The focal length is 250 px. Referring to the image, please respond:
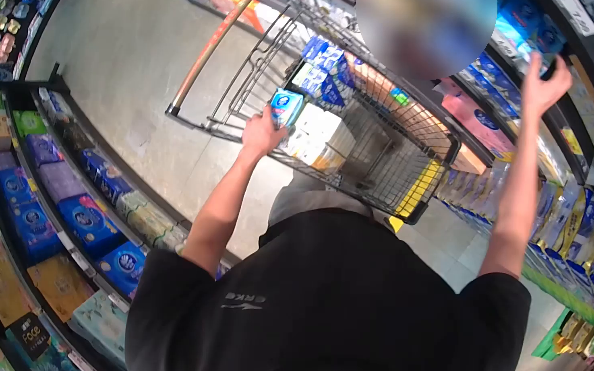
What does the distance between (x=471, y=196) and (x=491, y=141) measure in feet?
0.945

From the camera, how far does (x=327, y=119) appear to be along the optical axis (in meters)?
0.642

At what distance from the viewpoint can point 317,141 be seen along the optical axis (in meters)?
0.656

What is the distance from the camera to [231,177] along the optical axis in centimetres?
46.2

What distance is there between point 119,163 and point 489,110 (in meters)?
2.079

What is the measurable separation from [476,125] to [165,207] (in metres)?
1.722

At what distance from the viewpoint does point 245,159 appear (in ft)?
1.591

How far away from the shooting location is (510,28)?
0.856 ft

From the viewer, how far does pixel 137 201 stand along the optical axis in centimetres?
130.0

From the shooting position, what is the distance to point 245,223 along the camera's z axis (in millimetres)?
1439

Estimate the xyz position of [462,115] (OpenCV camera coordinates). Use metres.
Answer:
(0.624, -0.261, 0.761)

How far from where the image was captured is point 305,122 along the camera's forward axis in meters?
0.660

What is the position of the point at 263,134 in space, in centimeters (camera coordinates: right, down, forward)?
(-7.2, -10.5, 50.9)

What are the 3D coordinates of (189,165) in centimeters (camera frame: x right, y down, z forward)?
(-68.2, -12.0, 146.0)

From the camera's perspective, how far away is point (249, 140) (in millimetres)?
515

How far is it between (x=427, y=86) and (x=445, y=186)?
0.665m
